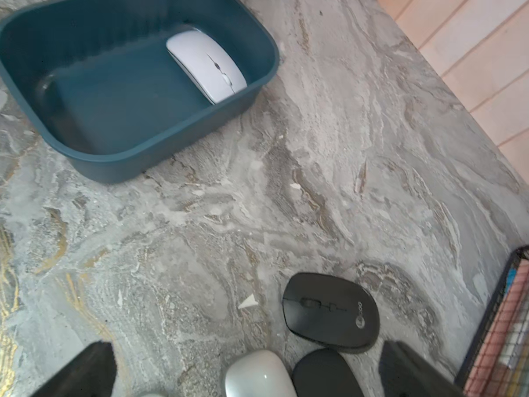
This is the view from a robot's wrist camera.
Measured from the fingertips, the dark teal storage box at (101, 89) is 12.2in away.
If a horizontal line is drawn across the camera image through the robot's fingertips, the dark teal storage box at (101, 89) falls above it.
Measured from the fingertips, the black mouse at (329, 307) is 7.4in away.
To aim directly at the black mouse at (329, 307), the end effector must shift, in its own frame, down.
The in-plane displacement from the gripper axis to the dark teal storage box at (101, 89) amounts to 6.4in to the left and 1.4in up.
